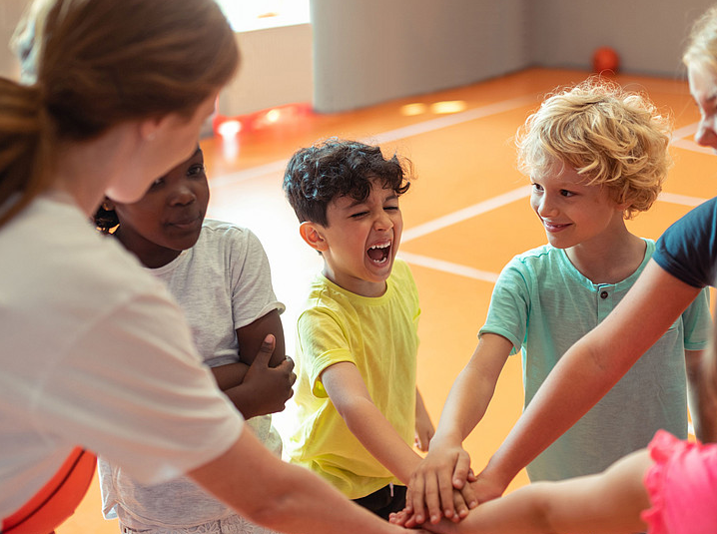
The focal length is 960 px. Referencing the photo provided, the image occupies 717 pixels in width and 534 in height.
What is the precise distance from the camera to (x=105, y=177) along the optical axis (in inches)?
52.0

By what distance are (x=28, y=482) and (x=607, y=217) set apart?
56.2 inches

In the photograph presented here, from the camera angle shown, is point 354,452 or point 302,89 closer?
point 354,452

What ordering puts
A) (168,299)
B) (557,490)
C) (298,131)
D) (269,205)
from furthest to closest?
(298,131)
(269,205)
(557,490)
(168,299)

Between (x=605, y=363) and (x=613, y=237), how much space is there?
1.42 ft

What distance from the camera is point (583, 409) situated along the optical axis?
1959mm

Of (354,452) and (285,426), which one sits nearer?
(354,452)

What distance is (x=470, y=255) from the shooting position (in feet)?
18.0

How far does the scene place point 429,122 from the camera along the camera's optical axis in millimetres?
8962

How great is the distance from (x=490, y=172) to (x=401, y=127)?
173 centimetres

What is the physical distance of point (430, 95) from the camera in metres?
10.3

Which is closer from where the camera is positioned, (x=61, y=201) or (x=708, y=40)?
(x=61, y=201)

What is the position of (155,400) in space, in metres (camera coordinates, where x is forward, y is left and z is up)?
(1.19, 0.25, -0.17)

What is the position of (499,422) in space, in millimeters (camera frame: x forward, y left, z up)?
(3608, -535, -590)

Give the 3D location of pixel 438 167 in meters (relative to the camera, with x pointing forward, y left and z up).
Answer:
(7.42, -0.62, 0.77)

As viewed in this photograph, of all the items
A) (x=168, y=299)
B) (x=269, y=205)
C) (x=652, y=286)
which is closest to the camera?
(x=168, y=299)

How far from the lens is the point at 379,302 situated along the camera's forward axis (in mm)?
2291

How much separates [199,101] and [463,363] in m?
2.91

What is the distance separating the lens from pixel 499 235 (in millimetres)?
5809

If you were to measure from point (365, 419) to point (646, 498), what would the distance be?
81 centimetres

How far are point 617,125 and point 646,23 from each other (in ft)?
29.8

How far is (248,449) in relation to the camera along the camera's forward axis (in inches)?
53.8

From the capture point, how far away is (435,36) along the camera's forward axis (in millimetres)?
10463
